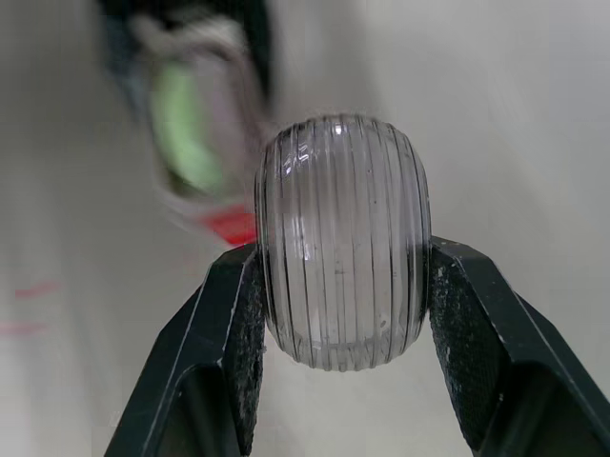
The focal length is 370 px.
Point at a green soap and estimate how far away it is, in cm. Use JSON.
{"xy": [178, 114], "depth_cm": 13.7}
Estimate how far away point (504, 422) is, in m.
0.061
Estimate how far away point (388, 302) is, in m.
0.087
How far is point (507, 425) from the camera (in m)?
0.060
